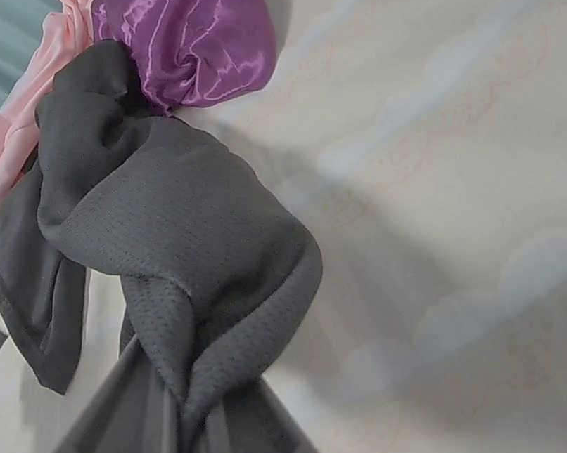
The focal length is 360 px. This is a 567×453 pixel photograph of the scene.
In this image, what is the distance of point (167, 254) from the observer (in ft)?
0.306

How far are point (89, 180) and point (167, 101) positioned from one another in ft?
0.312

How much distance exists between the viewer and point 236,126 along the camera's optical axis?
0.201m

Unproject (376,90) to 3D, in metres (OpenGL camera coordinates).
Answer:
(0.042, 0.056, -0.153)

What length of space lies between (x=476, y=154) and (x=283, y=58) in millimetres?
119

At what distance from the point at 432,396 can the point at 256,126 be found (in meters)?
0.144

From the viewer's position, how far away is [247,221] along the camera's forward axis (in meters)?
0.107

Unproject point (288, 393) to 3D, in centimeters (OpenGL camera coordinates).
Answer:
(0.4, -6.1, -13.6)

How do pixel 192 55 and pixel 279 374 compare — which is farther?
pixel 192 55

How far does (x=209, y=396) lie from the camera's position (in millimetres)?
74

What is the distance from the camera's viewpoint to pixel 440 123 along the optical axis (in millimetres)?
133

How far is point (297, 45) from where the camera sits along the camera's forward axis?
19.0cm

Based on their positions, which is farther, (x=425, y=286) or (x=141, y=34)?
(x=141, y=34)

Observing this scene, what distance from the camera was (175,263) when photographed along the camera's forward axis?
0.302ft

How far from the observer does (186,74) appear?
214 mm

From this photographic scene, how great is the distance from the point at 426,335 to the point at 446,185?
0.048 m

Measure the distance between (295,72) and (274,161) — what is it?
51 millimetres

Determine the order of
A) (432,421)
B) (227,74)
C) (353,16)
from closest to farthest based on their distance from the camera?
(432,421) < (353,16) < (227,74)

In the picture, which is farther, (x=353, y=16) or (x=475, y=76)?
(x=353, y=16)

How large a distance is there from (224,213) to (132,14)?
0.647 feet

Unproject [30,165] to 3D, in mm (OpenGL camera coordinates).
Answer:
(-210, 44, -255)

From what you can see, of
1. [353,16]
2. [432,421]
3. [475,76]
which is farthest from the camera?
[353,16]

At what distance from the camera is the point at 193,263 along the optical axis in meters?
0.094
